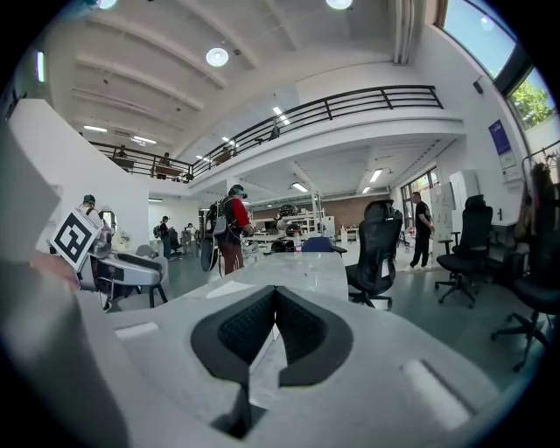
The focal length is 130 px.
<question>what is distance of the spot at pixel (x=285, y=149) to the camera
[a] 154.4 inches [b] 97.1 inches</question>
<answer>b</answer>
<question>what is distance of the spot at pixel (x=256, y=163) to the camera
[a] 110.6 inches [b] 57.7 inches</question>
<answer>a</answer>
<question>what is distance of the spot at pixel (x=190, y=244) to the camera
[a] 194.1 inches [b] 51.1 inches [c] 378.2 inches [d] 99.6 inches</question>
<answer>a</answer>
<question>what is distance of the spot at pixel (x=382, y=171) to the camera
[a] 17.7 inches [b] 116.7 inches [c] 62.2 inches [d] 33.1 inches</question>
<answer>b</answer>
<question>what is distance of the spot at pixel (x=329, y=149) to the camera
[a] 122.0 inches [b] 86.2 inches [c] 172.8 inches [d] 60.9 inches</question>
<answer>b</answer>
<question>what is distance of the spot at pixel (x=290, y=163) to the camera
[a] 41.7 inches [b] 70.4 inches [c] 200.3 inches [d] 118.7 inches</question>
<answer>d</answer>
